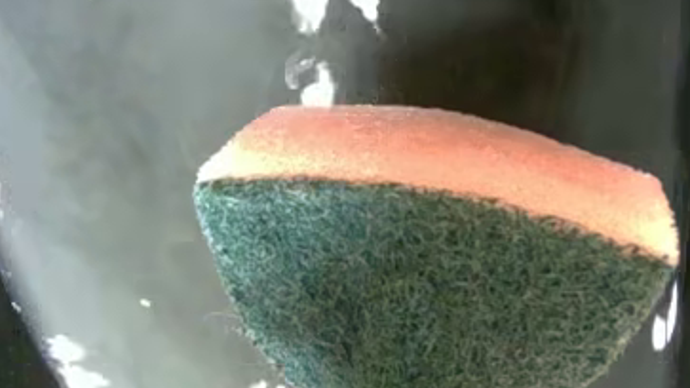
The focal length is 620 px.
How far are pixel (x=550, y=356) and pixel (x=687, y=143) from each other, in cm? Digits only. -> 8.1
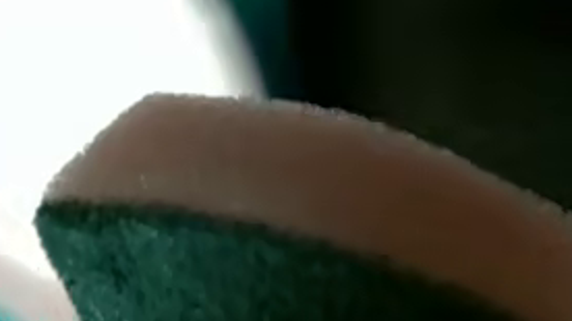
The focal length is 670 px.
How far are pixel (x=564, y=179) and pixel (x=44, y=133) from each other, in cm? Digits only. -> 17.0
